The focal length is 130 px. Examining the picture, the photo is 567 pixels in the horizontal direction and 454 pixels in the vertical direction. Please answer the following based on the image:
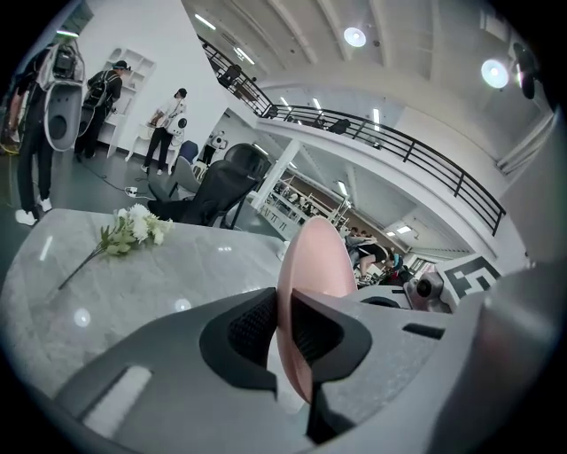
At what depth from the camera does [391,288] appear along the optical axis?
12.3 centimetres

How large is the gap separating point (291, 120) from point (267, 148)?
176.1 centimetres

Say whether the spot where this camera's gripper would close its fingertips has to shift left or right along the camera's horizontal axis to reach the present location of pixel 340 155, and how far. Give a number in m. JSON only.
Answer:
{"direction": "right", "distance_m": 1.325}

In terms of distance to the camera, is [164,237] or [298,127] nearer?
[164,237]

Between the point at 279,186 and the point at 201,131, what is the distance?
2572 millimetres

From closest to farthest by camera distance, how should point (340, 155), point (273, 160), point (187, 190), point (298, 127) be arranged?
1. point (187, 190)
2. point (340, 155)
3. point (298, 127)
4. point (273, 160)

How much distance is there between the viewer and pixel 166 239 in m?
0.360

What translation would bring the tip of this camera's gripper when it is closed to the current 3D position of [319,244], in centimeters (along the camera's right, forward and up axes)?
(4.6, 7.7, 2.4)

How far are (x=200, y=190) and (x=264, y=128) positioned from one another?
4.664m

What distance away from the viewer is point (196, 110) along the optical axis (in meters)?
2.020

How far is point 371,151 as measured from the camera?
7.388 feet

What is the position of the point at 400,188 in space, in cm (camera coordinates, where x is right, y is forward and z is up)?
(226.9, 203.5, 68.1)

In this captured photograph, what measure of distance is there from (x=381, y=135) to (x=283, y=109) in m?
3.486

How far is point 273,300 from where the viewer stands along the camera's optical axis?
9.6cm

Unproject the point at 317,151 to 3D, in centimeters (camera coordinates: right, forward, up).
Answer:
(103.1, 351.0, 209.4)

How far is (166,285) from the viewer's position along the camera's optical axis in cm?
25.1

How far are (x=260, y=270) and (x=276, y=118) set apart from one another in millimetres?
5449

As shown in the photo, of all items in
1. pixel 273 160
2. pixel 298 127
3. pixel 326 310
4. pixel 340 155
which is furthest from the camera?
pixel 273 160

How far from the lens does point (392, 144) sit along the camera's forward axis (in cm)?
221.3

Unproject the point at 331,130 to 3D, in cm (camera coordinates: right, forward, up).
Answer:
(136.0, 309.1, 253.5)

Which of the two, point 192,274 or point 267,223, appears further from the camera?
point 267,223

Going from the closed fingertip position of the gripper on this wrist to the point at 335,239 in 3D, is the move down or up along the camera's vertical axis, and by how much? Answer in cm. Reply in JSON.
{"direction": "up", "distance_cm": 2.7}

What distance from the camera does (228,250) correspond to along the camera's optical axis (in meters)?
0.527

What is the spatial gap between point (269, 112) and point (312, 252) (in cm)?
596.8

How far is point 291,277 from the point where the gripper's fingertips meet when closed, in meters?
0.014

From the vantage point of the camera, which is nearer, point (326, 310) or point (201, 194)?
point (326, 310)

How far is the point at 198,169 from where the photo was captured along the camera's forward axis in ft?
10.084
